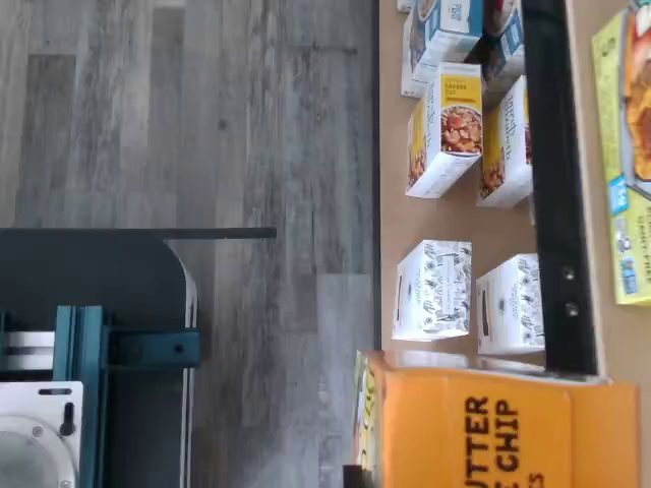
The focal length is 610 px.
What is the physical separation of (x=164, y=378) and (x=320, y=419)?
387 mm

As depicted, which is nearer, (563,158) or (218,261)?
(563,158)

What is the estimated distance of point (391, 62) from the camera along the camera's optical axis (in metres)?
1.070

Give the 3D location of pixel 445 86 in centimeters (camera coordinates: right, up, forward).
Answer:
(15.0, 22.8, 83.5)

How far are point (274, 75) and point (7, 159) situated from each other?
1.571 ft

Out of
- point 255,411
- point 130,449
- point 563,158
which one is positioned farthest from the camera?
point 255,411

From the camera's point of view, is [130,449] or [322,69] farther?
[322,69]

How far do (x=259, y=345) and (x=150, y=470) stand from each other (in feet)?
1.236

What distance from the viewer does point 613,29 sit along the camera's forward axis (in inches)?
12.95

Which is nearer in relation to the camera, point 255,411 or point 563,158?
point 563,158

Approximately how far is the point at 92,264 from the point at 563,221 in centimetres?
52.0

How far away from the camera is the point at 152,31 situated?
1122 mm

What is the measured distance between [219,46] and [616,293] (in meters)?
0.969

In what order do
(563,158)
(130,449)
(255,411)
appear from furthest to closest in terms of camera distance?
(255,411) → (130,449) → (563,158)

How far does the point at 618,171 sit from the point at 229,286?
78.7 cm

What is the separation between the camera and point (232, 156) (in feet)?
3.544

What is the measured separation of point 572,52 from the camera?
356mm

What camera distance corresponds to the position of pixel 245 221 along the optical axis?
1.057 meters

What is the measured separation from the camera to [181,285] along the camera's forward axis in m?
0.693

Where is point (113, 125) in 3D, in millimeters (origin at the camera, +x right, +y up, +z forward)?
(-385, 226, 1075)

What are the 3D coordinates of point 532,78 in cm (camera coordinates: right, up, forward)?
(13.2, 11.7, 41.0)

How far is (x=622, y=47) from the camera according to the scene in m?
0.320

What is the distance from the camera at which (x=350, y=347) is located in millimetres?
1027
